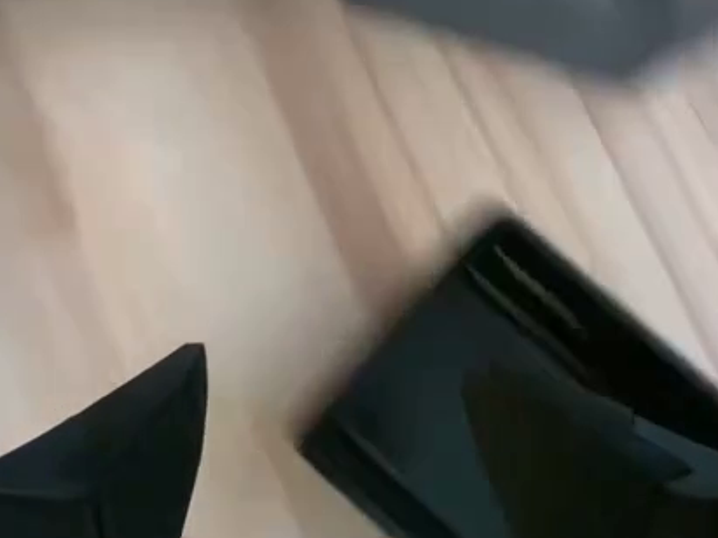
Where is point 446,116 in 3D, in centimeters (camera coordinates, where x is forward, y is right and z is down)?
(28.8, 4.3, -7.6)

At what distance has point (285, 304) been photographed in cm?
26.0

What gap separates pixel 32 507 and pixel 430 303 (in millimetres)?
232

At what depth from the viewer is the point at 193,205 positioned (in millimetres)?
260

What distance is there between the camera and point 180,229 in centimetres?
25.7

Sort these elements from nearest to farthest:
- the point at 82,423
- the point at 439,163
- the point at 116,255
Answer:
the point at 82,423, the point at 116,255, the point at 439,163

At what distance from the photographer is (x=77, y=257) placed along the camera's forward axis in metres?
0.246

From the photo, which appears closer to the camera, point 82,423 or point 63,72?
point 82,423

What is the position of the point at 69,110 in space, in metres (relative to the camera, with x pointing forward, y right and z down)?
(0.256, -0.140, -0.076)

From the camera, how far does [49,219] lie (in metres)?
0.247

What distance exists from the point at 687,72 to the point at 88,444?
34.6 cm

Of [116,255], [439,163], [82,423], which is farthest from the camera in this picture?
[439,163]

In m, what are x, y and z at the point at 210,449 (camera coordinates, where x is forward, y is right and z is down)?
(0.244, -0.066, 0.080)

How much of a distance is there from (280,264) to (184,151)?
0.072 metres

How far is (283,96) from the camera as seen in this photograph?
275 mm

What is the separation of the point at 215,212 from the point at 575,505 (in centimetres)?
21.5

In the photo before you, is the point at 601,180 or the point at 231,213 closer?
the point at 231,213

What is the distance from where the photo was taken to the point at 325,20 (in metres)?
0.284

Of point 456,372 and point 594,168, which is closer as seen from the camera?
point 456,372

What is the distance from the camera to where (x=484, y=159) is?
0.288 m

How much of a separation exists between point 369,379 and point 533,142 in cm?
14.5

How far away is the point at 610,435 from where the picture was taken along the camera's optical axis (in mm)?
73

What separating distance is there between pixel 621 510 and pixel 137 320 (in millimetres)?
221
